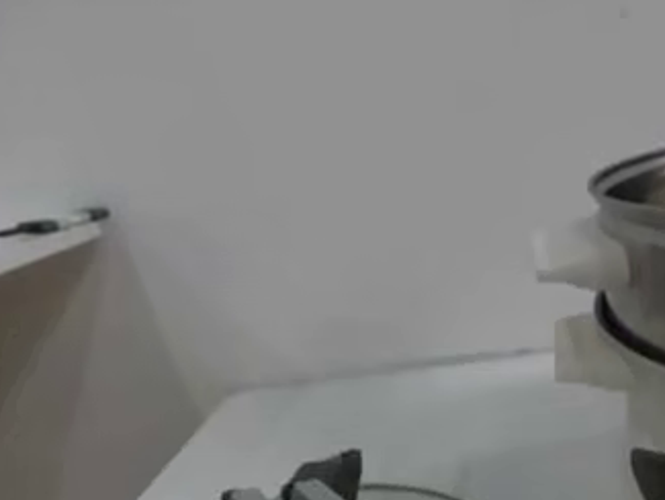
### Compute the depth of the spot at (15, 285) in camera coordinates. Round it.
80 cm

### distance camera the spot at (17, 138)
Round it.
76 cm

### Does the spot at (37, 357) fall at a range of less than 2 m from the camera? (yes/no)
Yes

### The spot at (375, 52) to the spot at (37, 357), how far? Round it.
51 cm

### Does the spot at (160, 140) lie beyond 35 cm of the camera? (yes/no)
Yes

